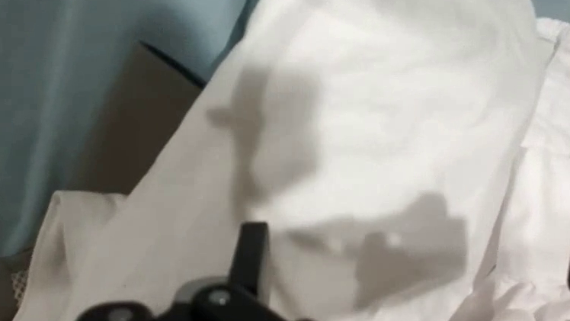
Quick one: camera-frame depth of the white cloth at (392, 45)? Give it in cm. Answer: 26.0 cm.
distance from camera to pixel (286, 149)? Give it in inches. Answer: The depth is 10.0 in.
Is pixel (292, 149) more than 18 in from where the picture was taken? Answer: No.
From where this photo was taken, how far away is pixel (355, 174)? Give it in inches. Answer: Close to 10.1 in.
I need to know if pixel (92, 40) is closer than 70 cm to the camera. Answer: Yes.
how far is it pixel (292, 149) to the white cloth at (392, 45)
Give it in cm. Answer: They're about 6.7 cm apart.
